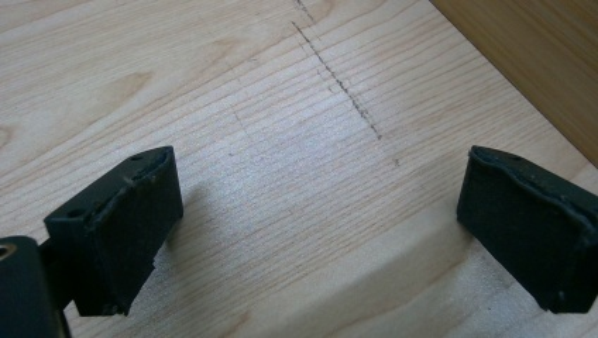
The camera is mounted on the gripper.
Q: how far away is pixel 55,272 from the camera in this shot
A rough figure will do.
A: 56 millimeters.
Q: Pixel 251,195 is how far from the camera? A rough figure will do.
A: 98 millimeters.
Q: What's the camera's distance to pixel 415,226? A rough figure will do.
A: 95 millimeters.
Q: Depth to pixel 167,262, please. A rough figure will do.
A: 90 millimeters.
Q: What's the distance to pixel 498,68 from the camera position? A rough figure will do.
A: 119 millimeters.
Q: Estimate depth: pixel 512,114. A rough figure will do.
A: 111 millimeters.
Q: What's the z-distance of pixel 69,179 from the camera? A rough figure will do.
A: 100 millimeters.
